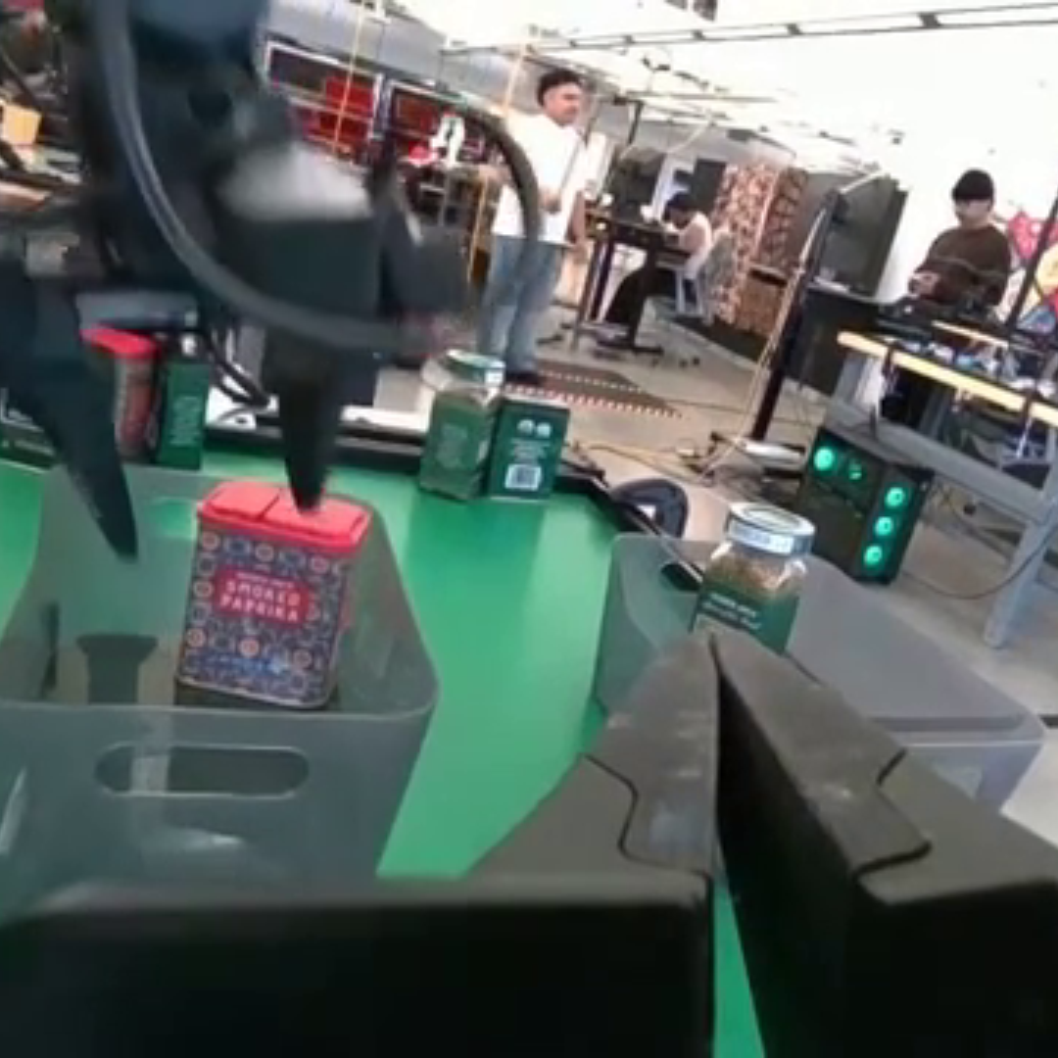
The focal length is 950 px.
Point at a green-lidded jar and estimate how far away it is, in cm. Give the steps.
Position in the image: (753, 574)
Endpoints: (706, 562), (801, 585)
Size in the image = sqrt((801 - 706)^2 + (585 - 562)^2) = 98 px
Actual size ≈ 5.0 cm
Distance = focal length * actual size / size in the image = 950 * 5.0 / 98 = 48.5 cm
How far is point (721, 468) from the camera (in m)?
3.878
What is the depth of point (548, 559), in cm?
68.8
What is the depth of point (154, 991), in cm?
3.5
